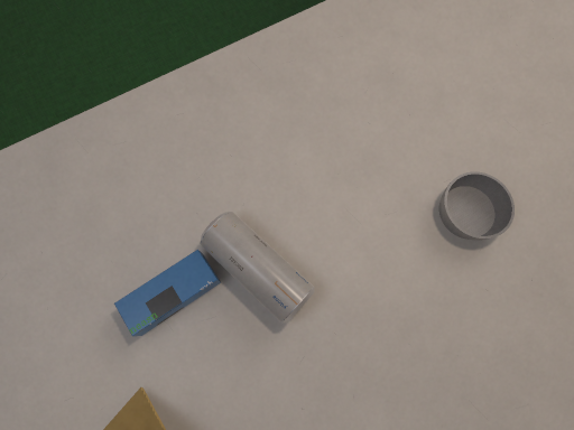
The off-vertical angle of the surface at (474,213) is 90 degrees.
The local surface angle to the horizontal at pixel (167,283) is 0 degrees.
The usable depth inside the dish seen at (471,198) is 3 cm.
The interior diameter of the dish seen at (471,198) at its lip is 8 cm.
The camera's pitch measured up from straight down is 16 degrees.
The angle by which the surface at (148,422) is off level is 37 degrees.
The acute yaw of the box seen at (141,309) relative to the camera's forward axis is 52 degrees.
